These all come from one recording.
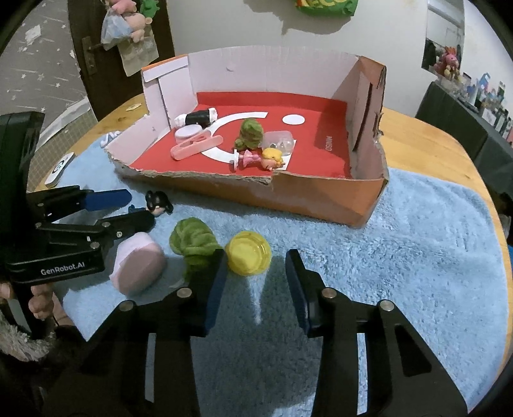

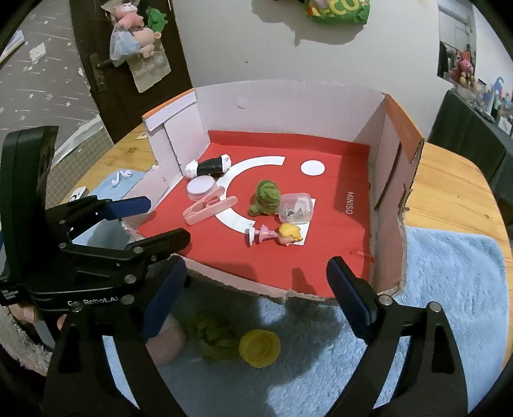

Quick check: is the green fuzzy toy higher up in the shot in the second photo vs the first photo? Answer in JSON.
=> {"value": "no"}
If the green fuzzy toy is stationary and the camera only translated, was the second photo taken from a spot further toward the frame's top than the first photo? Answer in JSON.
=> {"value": "yes"}
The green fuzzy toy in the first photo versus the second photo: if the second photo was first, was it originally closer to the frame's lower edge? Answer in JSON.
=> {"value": "yes"}
